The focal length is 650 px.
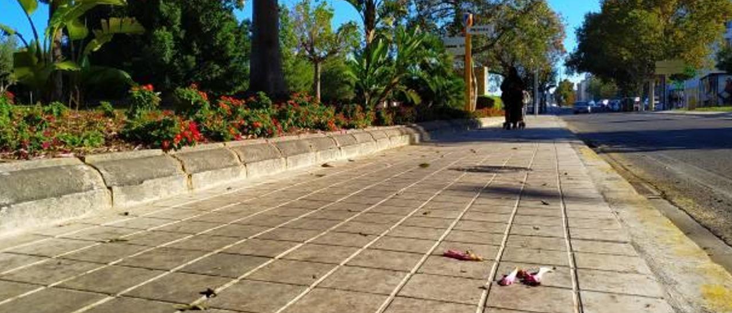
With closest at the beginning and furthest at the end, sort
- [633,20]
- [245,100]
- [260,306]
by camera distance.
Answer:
[260,306] → [245,100] → [633,20]

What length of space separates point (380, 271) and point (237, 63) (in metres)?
33.9

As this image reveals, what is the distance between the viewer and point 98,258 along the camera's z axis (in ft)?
13.5

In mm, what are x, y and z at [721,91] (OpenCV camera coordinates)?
(36171, -6596, 66452)

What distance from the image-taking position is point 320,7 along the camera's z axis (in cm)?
4297

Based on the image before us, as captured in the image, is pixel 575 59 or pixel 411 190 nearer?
pixel 411 190

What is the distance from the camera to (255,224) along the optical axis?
5.21m

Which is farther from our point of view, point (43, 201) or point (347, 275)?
point (43, 201)

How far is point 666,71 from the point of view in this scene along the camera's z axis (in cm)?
5415

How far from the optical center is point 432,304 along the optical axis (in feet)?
10.8

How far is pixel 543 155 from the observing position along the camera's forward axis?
11535mm

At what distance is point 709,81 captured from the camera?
71075mm

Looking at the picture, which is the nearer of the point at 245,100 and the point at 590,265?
the point at 590,265

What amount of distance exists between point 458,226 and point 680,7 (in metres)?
57.0

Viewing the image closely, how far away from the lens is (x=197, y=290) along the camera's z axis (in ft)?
11.4

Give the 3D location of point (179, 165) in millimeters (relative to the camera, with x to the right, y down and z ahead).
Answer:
(-1891, 96, 6624)

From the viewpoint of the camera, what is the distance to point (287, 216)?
18.2 ft

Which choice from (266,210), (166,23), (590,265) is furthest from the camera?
(166,23)

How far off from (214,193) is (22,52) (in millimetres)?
6019

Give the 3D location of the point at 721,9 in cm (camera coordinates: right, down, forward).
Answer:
(2806, -1160, 5146)

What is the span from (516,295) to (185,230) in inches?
105

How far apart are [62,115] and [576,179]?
19.9 ft

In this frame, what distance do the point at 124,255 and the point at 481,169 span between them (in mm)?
5883
